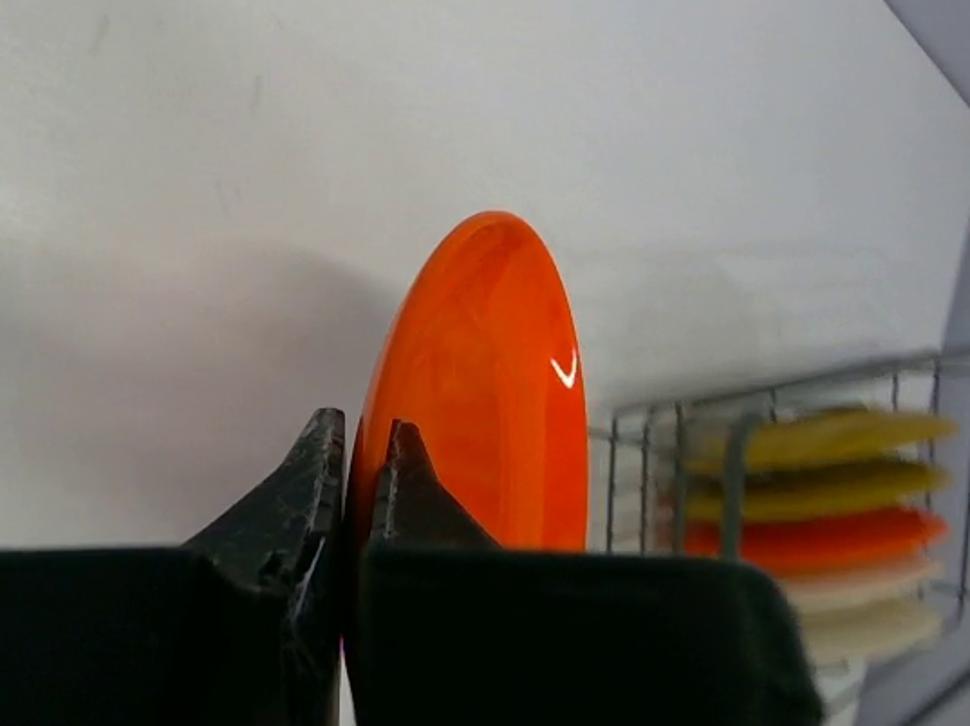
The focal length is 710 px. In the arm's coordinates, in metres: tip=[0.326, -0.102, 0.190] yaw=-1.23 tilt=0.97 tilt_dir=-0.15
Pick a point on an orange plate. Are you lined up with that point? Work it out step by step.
Orange plate: pixel (479, 365)
Going straight down, the gripper lands at: (146, 370)
Offset right in the picture ≈ 0.064 m
Offset up in the picture ≈ 0.009 m
Picture right, in the arm's axes = (cos(yaw), sin(yaw)) = (cos(-1.23), sin(-1.23)) = (0.334, -0.942)
Picture up, in the arm's axes = (-sin(yaw), cos(yaw)) = (0.942, 0.334)
Move = offset right · picture right + offset up · picture up = 0.064 · (0.334, -0.942) + 0.009 · (0.942, 0.334) = (0.030, -0.057) m
New position = tip + move = (0.326, -0.102) + (0.030, -0.057) = (0.356, -0.159) m
Distance to move = √(0.030² + (-0.057)²) = 0.064 m
Lined up (within 0.02 m)? 0.064 ≥ 0.02, so no
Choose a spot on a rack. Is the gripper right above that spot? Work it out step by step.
Rack: pixel (640, 470)
Going straight down, the gripper lands at: (146, 370)
Offset right in the picture ≈ 0.314 m
Offset up in the picture ≈ -0.079 m
Picture right, in the arm's axes = (cos(yaw), sin(yaw)) = (cos(-1.23), sin(-1.23)) = (0.334, -0.942)
Picture up, in the arm's axes = (-sin(yaw), cos(yaw)) = (0.942, 0.334)
Move = offset right · picture right + offset up · picture up = 0.314 · (0.334, -0.942) + (-0.079) · (0.942, 0.334) = (0.030, -0.322) m
New position = tip + move = (0.326, -0.102) + (0.030, -0.322) = (0.356, -0.424) m
Distance to move = √(0.030² + (-0.322)²) = 0.323 m
Lined up (within 0.02 m)? 0.323 ≥ 0.02, so no
